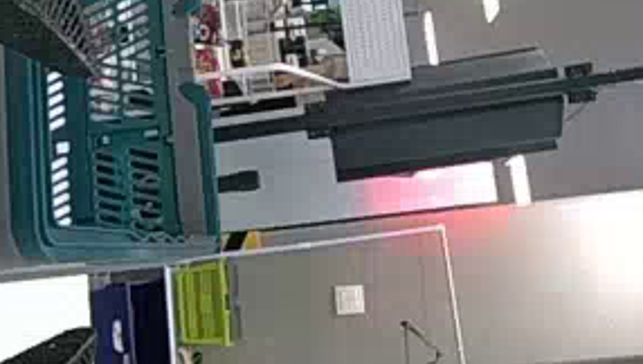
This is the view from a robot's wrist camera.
pixel (453, 46) distance from lens	5.54 m
proximity winner pixel (376, 277) vs pixel (632, 180)	pixel (376, 277)
pixel (140, 138) z-depth	0.50 m
direct distance pixel (439, 311)–pixel (140, 138)	1.88 m
estimated depth of pixel (439, 311)	2.14 m
pixel (500, 277) observed depth	2.15 m
